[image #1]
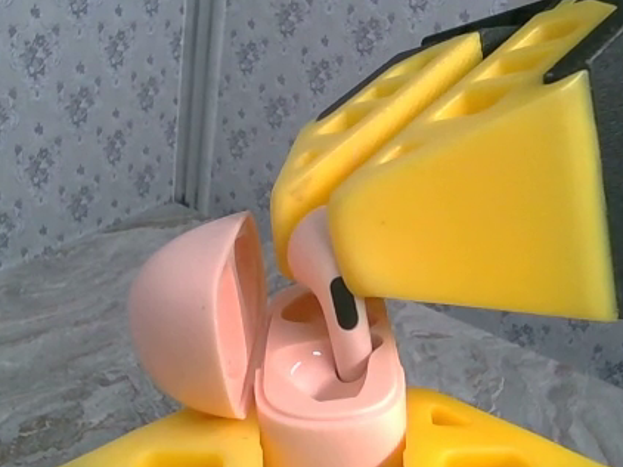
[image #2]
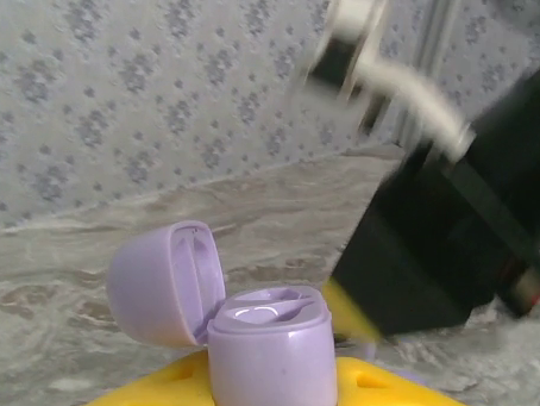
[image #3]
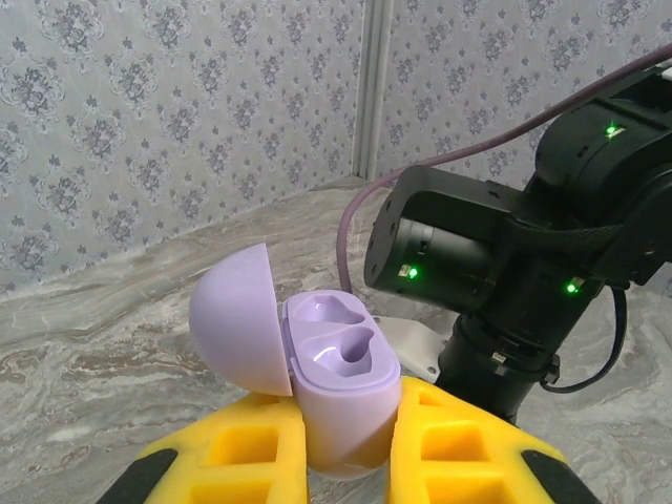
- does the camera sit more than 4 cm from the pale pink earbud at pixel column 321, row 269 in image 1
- Yes.
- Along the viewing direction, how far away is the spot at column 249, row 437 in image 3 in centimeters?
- About 6.9 cm.
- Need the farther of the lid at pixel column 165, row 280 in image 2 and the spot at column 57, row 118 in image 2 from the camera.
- The spot at column 57, row 118 in image 2.
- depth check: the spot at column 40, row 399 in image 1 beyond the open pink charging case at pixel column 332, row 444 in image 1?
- Yes.
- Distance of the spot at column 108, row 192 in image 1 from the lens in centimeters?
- About 79.2 cm.
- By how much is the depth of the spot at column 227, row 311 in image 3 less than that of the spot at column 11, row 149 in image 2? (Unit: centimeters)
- 46.5 cm.
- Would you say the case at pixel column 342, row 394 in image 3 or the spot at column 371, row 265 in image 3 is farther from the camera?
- The spot at column 371, row 265 in image 3.
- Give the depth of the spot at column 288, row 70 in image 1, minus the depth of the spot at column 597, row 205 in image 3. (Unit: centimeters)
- 60.8 cm.
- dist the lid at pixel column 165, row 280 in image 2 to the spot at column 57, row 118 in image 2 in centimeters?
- About 54.7 cm.
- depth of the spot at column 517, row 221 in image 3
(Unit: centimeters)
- About 19.9 cm.
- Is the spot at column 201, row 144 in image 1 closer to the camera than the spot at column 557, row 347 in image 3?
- No.
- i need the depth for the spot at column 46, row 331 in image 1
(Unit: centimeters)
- About 57.8 cm.
